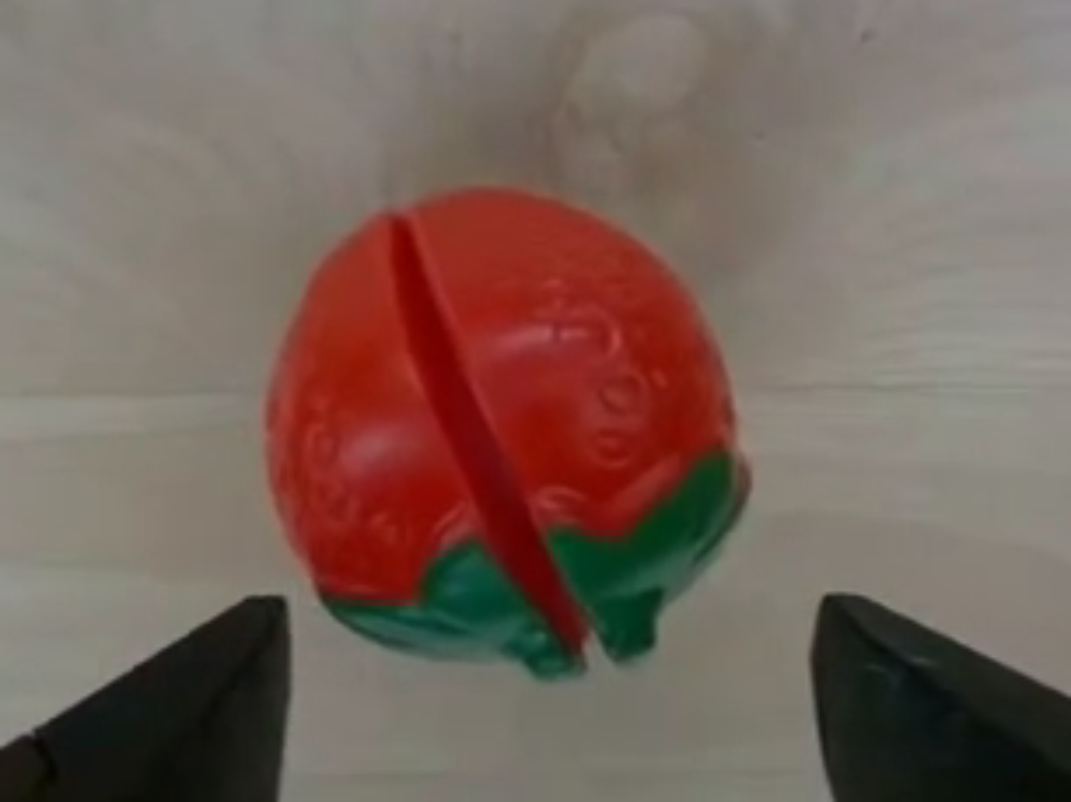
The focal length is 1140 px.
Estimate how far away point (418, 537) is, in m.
0.091
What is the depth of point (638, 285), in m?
0.096
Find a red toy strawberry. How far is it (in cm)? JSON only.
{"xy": [502, 453], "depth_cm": 9.0}
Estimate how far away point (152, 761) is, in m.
0.071
